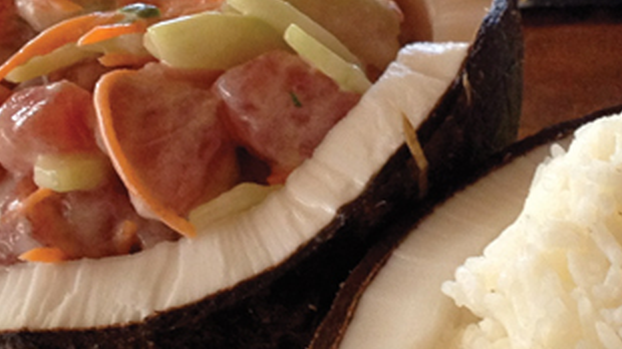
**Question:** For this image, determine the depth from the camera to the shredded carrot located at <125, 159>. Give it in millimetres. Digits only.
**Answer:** 314

